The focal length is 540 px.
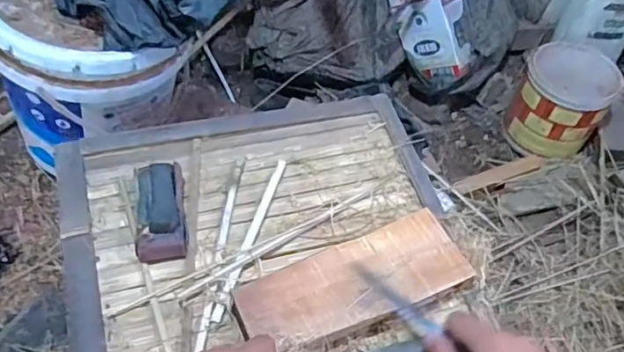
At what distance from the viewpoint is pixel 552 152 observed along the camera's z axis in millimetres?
1138

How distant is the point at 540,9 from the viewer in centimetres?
135.7

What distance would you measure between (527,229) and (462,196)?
13.0cm

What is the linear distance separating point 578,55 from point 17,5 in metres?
1.034

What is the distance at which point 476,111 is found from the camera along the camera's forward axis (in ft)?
4.016

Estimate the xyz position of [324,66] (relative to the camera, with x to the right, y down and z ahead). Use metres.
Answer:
(0.028, -0.241, 1.185)

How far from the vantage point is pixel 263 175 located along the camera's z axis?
60.6 centimetres

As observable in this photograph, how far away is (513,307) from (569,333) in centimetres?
9.1

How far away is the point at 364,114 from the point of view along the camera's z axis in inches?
27.02

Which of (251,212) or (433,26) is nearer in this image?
(251,212)

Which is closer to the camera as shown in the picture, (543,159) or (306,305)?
(306,305)

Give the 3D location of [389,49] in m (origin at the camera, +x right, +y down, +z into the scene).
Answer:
(0.171, -0.277, 1.181)

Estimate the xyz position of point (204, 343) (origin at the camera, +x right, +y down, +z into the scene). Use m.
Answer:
(-0.098, 0.152, 0.489)

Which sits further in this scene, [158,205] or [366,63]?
[366,63]

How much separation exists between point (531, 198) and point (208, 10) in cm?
69.6

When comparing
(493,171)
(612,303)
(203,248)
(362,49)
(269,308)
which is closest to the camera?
(269,308)

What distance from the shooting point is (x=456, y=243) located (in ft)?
1.882

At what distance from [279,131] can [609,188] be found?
28.34 inches

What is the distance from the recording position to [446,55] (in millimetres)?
1148

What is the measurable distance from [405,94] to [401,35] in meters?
0.139

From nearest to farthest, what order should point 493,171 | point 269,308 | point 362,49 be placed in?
point 269,308 → point 493,171 → point 362,49

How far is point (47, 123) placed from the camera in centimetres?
83.5

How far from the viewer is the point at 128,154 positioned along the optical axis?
60.4cm
